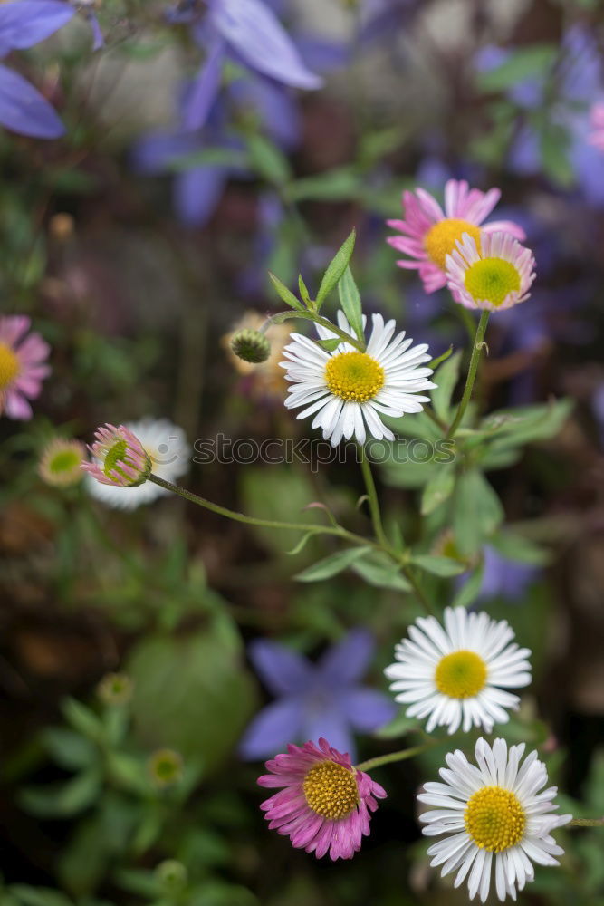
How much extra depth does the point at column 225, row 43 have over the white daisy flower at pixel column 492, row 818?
82mm
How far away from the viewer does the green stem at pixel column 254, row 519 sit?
181mm
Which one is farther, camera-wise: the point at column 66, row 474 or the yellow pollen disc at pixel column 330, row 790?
The point at column 66, row 474
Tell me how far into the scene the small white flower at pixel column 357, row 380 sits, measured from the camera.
182mm
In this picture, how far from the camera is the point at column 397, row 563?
202mm
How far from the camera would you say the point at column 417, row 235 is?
203mm
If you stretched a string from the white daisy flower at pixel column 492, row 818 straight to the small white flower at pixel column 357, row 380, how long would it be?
59mm
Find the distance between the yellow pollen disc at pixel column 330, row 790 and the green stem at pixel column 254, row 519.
37mm
